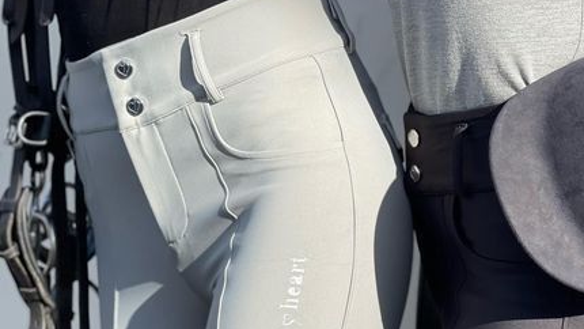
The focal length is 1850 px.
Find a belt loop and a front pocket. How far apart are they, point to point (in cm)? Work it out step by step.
Belt loop: pixel (201, 67), depth ≈ 172.5 cm
Front pocket: pixel (276, 113), depth ≈ 173.0 cm
Difference in the image plane ≈ 8.1 cm
Depth difference = 173.0 − 172.5 = 0.5 cm
Distance = √(difference in the image plane² + depth difference²) = √(8.1² + 0.5²) = 8.1 cm
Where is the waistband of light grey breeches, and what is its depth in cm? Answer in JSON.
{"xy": [203, 55], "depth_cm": 173.2}
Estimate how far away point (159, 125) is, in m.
1.75
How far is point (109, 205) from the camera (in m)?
1.83
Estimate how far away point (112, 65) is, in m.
1.75
